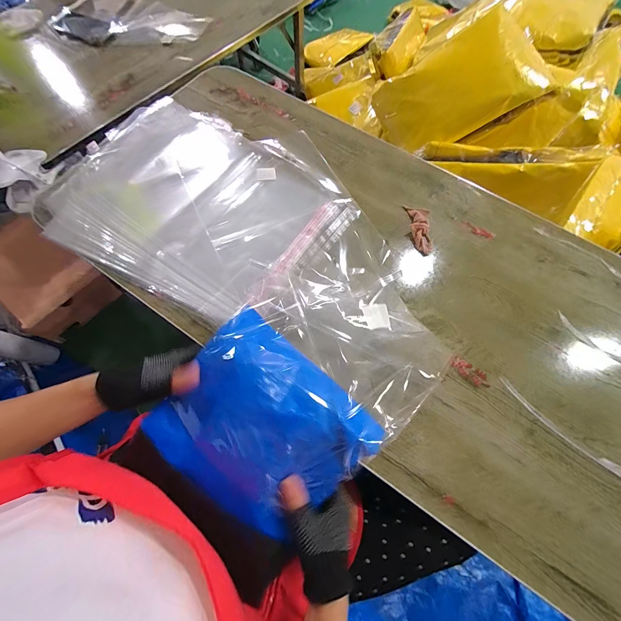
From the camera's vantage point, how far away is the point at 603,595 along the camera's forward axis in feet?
1.21

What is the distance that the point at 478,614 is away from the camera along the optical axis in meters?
0.58

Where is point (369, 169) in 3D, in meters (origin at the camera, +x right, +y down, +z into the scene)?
(0.129, -0.312, 0.629)

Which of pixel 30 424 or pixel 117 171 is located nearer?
pixel 30 424

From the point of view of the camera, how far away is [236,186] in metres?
0.59

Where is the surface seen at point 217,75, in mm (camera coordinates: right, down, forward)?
(-240, -607, 735)

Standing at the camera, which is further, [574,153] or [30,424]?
[574,153]

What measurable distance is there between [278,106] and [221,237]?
40.1cm

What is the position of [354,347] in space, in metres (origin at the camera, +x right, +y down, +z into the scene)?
(0.071, 0.060, 0.463)

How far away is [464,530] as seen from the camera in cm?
39.2

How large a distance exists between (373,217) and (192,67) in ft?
2.17

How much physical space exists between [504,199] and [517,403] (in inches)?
16.50

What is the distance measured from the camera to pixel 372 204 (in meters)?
0.59

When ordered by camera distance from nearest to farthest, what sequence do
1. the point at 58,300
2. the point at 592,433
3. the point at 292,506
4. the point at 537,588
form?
the point at 292,506
the point at 537,588
the point at 592,433
the point at 58,300

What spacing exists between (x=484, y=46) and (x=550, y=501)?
82.1 centimetres

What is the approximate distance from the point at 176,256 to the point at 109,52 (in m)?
0.71

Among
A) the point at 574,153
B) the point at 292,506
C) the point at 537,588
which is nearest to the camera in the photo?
the point at 292,506

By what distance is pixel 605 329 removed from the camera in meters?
0.50

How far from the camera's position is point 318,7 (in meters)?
1.65

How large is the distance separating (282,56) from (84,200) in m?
1.58

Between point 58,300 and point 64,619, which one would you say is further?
point 58,300

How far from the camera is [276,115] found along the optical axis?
0.68m

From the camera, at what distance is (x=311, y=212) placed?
57.1 centimetres
